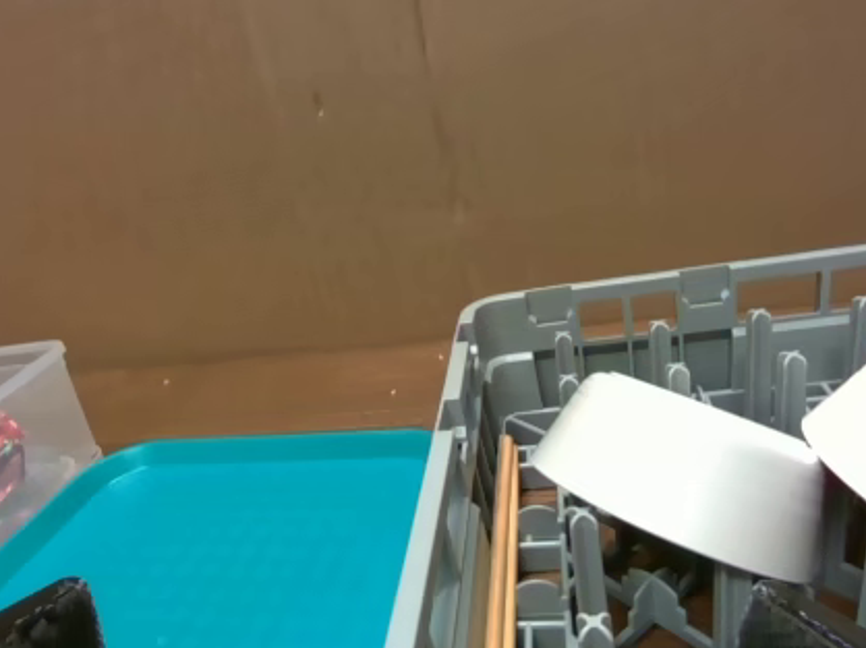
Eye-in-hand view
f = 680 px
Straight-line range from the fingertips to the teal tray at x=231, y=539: 14.1 in.
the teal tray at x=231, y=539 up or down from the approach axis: Down.
